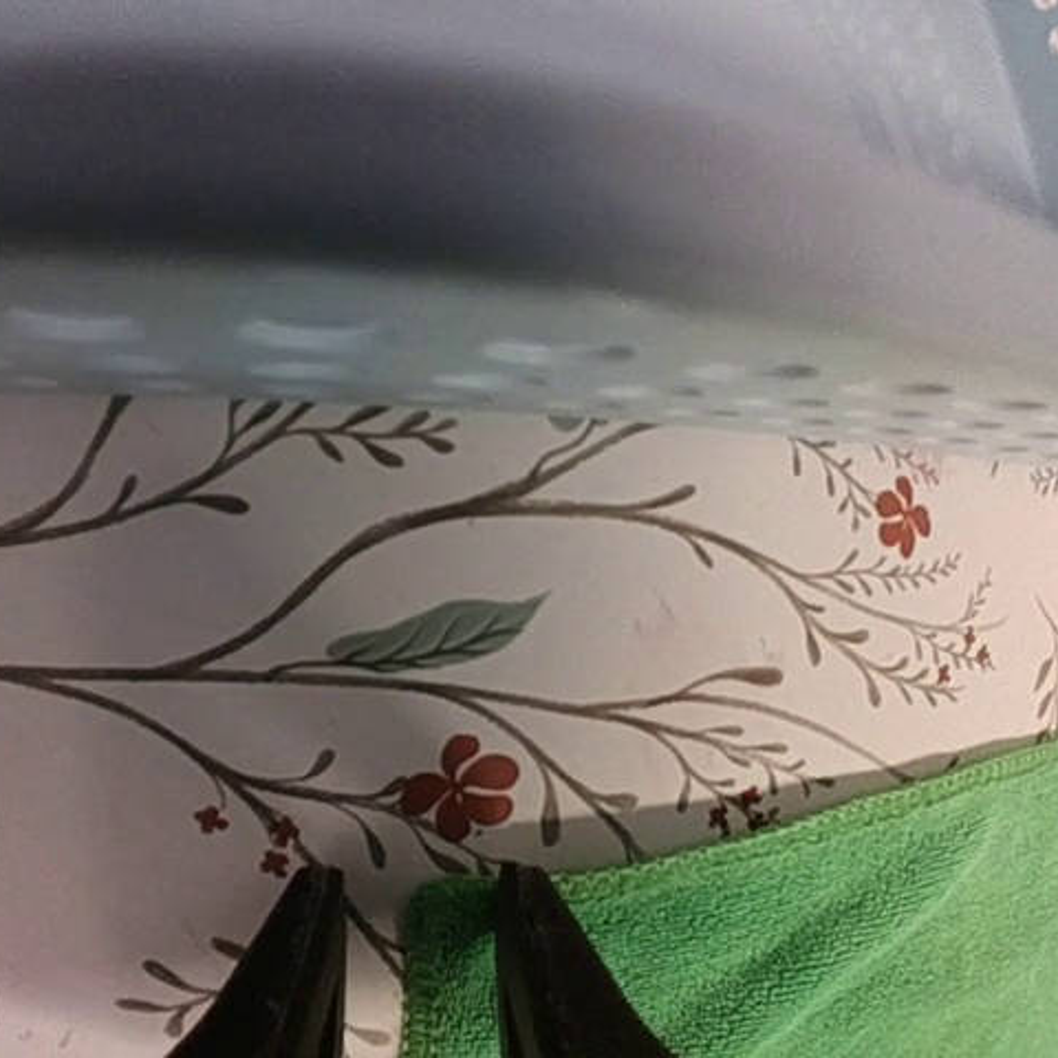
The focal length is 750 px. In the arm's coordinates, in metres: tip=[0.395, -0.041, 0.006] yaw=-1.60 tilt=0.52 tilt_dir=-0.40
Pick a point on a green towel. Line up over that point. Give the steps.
Green towel: at (944, 915)
Going straight down, the gripper lands at: (418, 888)
Error right in the picture ≈ 0.113 m
Error up in the picture ≈ -0.033 m
Picture right, in the arm's axes = (cos(yaw), sin(yaw)) = (cos(-1.60), sin(-1.60)) = (-0.029, -1.000)
Picture up, in the arm's axes = (-sin(yaw), cos(yaw)) = (1.000, -0.029)
Move = error right · picture right + error up · picture up = 0.113 · (-0.029, -1.000) + (-0.033) · (1.000, -0.029) = (-0.036, -0.112) m
Target = tip + move = (0.395, -0.041) + (-0.036, -0.112) = (0.359, -0.153) m
Distance to move = √((-0.036)² + (-0.112)²) = 0.118 m
Lined up to begin with (within 0.02 m)? 0.118 ≥ 0.02, so no
